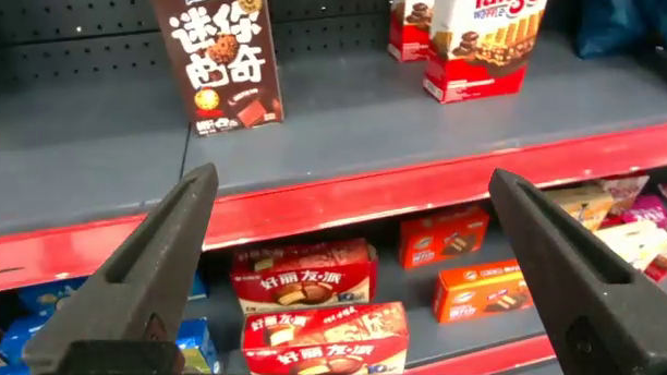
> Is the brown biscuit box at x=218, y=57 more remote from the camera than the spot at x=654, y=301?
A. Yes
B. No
A.
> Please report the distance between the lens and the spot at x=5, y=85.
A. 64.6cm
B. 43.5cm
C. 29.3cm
B.
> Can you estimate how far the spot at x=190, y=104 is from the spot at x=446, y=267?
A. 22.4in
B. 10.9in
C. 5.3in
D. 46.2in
A.
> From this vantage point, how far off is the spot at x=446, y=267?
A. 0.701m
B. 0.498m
A.
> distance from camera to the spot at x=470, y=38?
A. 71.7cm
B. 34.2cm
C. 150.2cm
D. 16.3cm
B.
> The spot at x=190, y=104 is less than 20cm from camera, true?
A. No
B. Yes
A.
